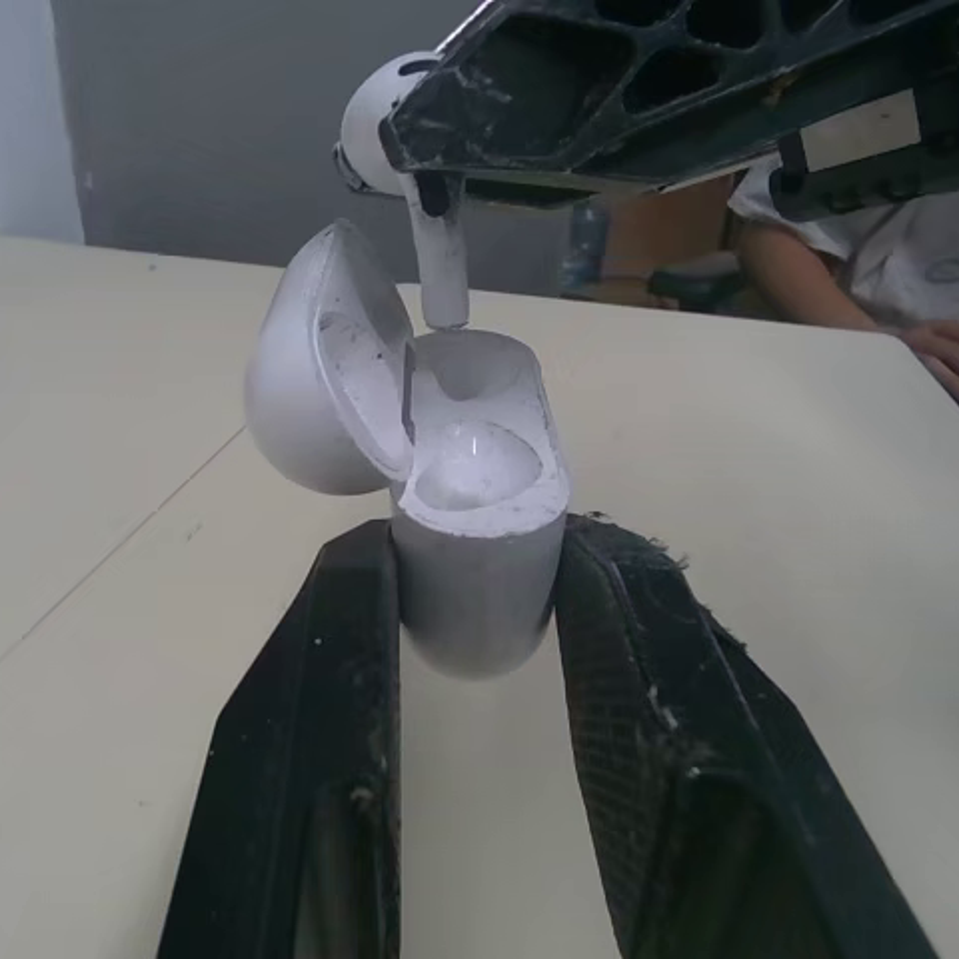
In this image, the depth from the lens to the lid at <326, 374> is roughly 8.3 centimetres.
